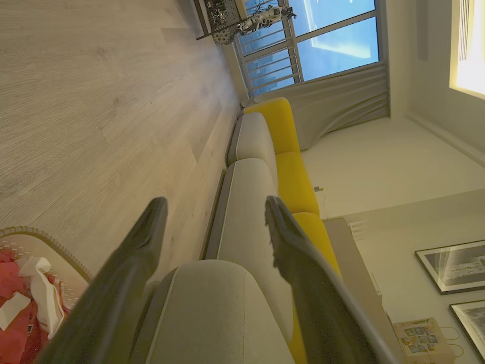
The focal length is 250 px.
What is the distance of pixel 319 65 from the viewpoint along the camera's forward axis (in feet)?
11.887

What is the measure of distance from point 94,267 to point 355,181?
8.900 feet

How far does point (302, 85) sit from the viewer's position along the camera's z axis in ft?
11.775

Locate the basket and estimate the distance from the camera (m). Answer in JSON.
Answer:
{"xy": [28, 234], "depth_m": 0.329}

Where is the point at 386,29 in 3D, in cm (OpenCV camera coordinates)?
(178.5, -189.0, 306.0)

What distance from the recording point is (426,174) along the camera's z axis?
2.541 m

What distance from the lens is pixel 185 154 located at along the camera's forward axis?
1.304m

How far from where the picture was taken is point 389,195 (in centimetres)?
245.7

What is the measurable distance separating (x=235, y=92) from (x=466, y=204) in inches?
109.33

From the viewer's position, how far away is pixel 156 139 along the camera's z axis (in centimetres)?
103.7

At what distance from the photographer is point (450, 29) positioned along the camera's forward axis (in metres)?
2.478

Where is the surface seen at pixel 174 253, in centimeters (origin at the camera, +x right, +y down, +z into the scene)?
(-27.5, 28.7, 98.0)

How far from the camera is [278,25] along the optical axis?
3.404 m

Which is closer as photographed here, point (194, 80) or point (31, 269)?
point (31, 269)

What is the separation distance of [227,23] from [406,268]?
3.026 meters

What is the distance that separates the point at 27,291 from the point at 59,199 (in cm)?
25.4

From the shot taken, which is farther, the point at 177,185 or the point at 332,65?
the point at 332,65

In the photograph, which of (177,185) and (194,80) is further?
(194,80)
